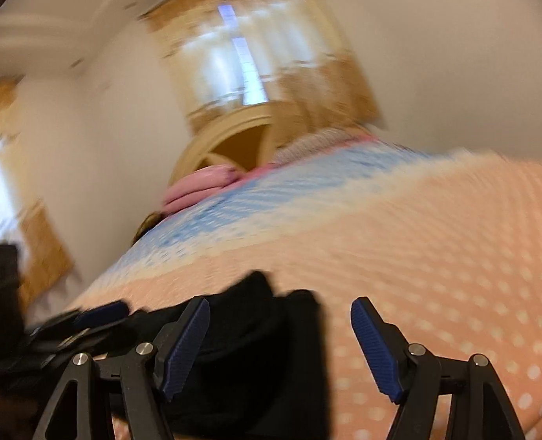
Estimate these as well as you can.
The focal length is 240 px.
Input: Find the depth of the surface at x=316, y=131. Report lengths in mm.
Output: Roughly 1791 mm.
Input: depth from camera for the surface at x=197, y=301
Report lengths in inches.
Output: Roughly 4.1 in.
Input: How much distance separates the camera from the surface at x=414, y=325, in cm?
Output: Roughly 15.1 cm.
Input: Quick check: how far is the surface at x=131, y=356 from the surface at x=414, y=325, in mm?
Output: Roughly 185 mm.
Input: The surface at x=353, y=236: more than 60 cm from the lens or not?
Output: No.
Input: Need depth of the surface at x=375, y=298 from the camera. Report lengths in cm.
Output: Roughly 20.5 cm.
